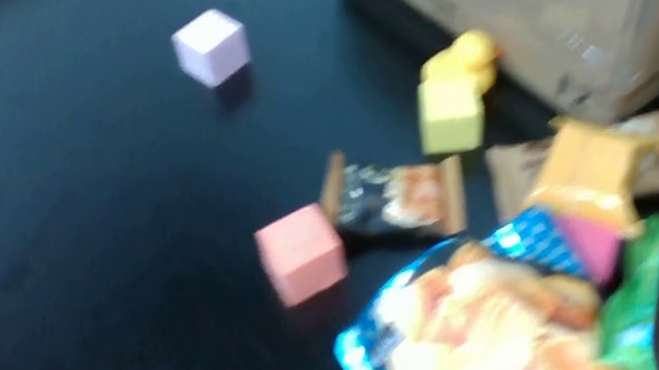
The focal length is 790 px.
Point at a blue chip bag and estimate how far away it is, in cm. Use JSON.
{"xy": [504, 304], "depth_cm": 40.6}
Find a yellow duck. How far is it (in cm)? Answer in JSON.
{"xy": [470, 56], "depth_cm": 56.5}
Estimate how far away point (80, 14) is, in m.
0.659
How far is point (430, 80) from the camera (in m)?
0.562
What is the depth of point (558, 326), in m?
0.396
